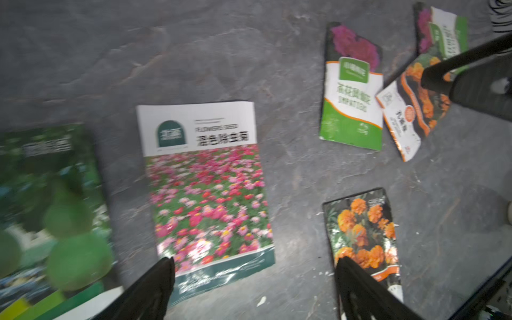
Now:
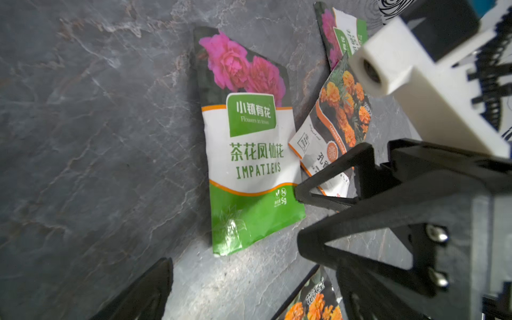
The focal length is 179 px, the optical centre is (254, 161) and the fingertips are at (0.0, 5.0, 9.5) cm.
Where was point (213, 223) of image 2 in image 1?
[322, 119]
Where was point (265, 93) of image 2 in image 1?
[363, 61]
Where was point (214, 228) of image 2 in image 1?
[322, 122]
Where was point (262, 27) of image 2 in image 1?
[369, 19]
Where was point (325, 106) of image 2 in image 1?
[410, 79]
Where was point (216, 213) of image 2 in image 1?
[325, 114]
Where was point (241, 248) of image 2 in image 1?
[334, 142]
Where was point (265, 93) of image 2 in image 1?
[364, 60]
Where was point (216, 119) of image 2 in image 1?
[333, 68]
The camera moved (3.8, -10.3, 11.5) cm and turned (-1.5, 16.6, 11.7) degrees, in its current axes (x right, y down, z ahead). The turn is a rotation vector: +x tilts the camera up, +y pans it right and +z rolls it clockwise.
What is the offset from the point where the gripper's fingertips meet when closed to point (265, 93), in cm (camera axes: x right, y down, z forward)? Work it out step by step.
Match in image 1: (363, 61)
Lens distortion: small, but non-square pixels can throw off triangulation
Depth by eye ≈ 15.7 cm
Right of the camera ≈ 1.0 cm
Down from the camera ≈ -5.6 cm
Offset = (right, down, depth) − fingertips = (1.0, -5.6, 15.7) − (0.0, 5.0, 9.5) = (1.0, -10.6, 6.2) cm
Between the fingers? no
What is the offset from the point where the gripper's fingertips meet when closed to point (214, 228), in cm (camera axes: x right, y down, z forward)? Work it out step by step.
Match in image 1: (322, 122)
Lens distortion: small
Without the rotation = (322, 122) rotated by (1.5, -16.6, -11.7) degrees = (259, 112)
Parallax in y = 112 − 228 = -116 px
Pixels from centre = 112 − 161 = -49 px
Depth = (focal length × move down − pixels from centre × move ahead) / parallax = (179 × (-10.3) − (-49) × 11.5) / (-116) = (-1843.7 − (-563.5)) / (-116) = -1280.2 / (-116) = 11.0 cm
Right of the camera ≈ -2.4 cm
Down from the camera ≈ 3.9 cm
Offset = (right, down, depth) − fingertips = (-2.4, 3.9, 11.0) − (0.0, 5.0, 9.5) = (-2.4, -1.1, 1.5) cm
Between the fingers? no
